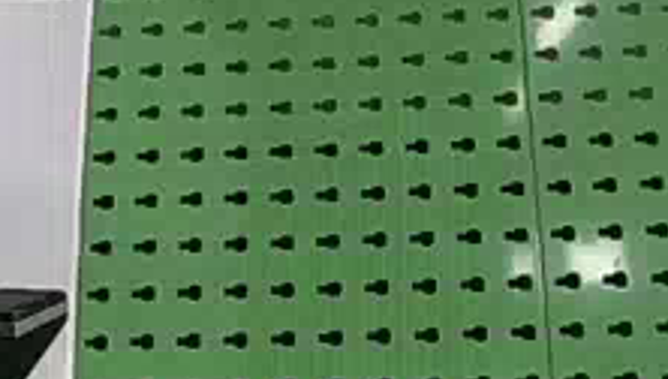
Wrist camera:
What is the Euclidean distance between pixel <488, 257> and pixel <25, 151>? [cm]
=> 46.9
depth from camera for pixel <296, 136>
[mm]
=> 712
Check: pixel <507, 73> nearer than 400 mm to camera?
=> no
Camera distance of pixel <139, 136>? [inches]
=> 28.4
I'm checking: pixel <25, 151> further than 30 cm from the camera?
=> yes
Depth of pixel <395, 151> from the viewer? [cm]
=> 70.4
